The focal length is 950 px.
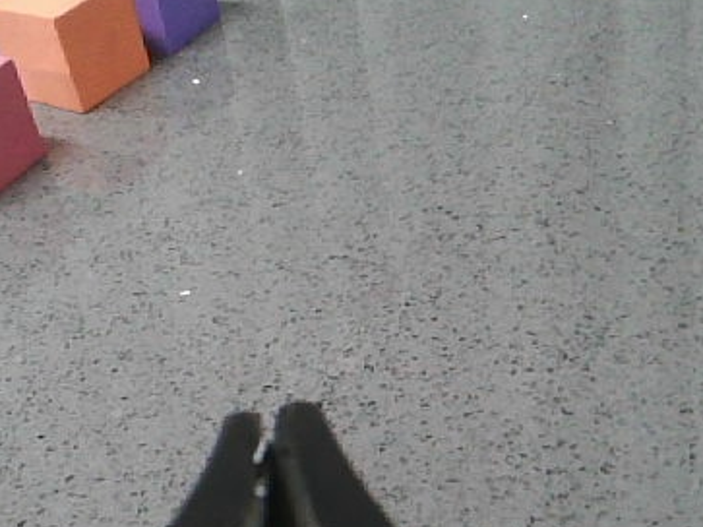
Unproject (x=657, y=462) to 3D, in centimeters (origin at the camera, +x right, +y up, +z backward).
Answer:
(9.5, -6.2, -31.3)

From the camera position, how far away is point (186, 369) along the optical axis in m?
0.36

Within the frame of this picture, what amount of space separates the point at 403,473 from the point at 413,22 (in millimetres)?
344

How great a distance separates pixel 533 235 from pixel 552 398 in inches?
3.64

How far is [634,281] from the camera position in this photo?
1.246 feet

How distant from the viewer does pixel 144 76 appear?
566mm

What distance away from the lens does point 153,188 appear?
468 millimetres

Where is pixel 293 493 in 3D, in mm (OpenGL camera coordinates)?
(-6, -22, -92)

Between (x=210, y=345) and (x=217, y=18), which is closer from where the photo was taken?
(x=210, y=345)

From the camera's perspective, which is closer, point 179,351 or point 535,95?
point 179,351

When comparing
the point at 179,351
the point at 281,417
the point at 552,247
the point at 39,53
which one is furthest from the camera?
the point at 39,53

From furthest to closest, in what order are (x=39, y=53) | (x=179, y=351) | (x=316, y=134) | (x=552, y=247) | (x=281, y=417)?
1. (x=39, y=53)
2. (x=316, y=134)
3. (x=552, y=247)
4. (x=179, y=351)
5. (x=281, y=417)

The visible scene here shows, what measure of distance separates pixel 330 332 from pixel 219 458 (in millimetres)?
274

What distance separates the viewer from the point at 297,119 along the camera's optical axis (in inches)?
19.93

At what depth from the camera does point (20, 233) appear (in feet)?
1.47

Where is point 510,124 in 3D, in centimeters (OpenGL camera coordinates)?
(7.8, 6.9, -47.8)

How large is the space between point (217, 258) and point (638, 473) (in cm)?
19.4

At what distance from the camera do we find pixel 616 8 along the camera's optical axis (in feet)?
1.85

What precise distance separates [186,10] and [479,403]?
0.36 metres

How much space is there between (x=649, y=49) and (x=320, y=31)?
7.51 inches

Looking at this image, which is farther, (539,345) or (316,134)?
(316,134)

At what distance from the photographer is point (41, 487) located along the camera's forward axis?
1.069ft

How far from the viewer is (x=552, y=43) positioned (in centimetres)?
54.1
